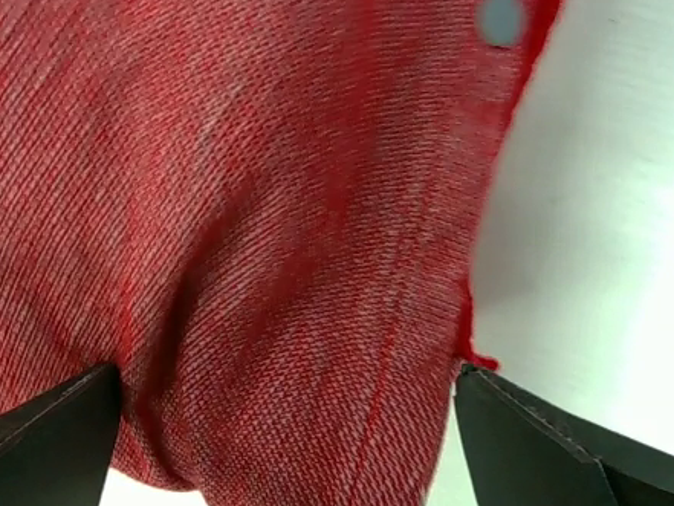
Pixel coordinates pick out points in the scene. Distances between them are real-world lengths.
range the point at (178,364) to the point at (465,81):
9.7 cm.
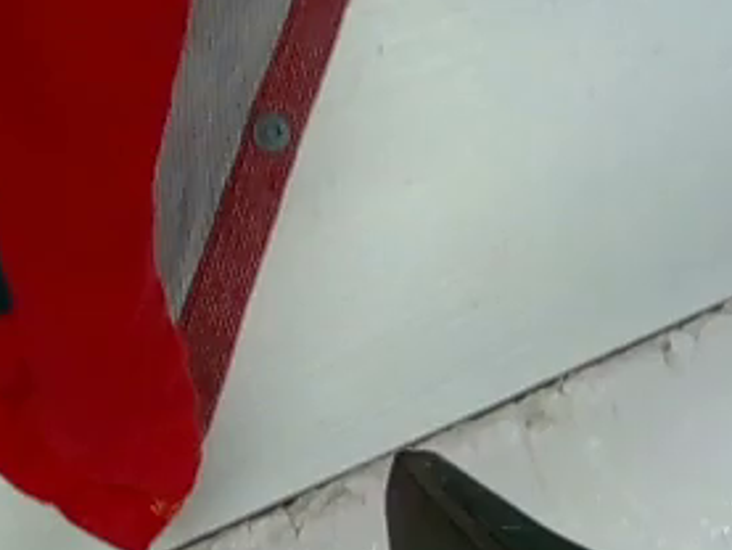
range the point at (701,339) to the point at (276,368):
15.1 cm.
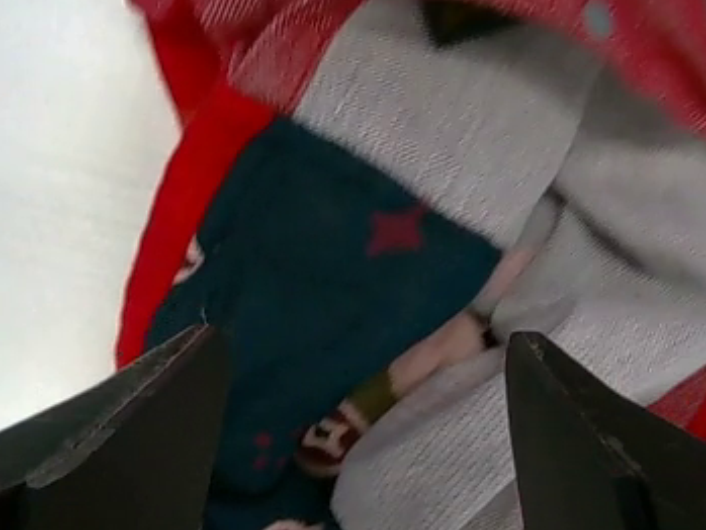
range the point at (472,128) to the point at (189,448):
14.2 cm.
